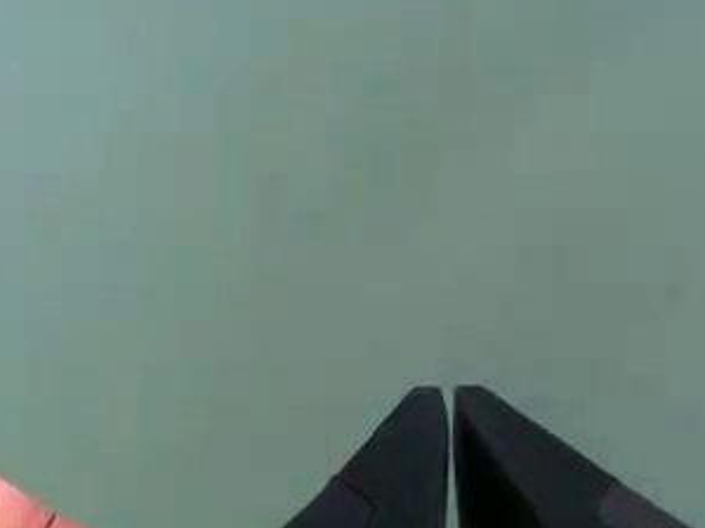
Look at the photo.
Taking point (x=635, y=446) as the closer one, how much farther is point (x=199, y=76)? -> around 3.2 centimeters
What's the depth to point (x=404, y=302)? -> around 14.1 centimeters
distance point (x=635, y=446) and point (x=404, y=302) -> around 4.7 centimeters
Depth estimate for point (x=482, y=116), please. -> around 14.5 centimeters
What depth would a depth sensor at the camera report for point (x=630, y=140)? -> around 13.8 centimeters
